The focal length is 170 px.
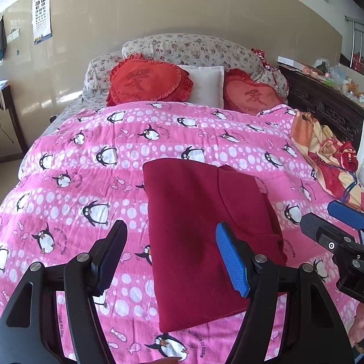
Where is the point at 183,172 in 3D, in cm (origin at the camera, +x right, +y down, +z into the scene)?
(0.3, -1.5, 27.4)

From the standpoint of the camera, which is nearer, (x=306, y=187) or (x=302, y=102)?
(x=306, y=187)

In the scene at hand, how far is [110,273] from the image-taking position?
0.248 feet

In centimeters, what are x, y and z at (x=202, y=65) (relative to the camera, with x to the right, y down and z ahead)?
(12.7, -66.1, 81.2)

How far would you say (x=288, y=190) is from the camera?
32.5cm

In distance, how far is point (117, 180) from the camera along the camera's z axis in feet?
1.079

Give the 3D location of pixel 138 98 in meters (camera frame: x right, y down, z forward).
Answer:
(-0.187, -0.370, 0.681)

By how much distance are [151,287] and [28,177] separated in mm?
409

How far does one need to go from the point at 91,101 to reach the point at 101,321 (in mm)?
963

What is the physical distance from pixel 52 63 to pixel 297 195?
1.636 m

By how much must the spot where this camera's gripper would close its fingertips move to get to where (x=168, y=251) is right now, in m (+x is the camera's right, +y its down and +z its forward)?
(-0.006, 0.044, 0.057)

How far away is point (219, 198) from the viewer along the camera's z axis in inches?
9.98

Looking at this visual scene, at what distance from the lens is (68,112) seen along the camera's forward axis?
0.681 meters

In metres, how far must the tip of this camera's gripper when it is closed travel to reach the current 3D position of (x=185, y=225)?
0.084

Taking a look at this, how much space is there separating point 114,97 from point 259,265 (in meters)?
0.864

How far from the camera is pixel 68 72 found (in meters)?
0.904

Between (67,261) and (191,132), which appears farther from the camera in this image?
(191,132)

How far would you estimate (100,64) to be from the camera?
72.7 centimetres

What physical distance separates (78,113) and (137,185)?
50.9cm

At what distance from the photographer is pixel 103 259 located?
7.3 cm

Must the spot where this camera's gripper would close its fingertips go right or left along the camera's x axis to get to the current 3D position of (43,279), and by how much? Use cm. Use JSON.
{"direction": "left", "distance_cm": 5.5}

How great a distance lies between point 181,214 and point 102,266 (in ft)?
0.517

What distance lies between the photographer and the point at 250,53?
2.690 feet

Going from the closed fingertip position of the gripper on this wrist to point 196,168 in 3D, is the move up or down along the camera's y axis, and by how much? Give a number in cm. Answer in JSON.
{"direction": "up", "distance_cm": 5.8}

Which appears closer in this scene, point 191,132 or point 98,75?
point 191,132

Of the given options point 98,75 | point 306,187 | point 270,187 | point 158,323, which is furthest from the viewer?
point 98,75

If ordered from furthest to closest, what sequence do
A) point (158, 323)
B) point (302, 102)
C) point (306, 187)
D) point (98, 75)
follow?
1. point (302, 102)
2. point (98, 75)
3. point (306, 187)
4. point (158, 323)
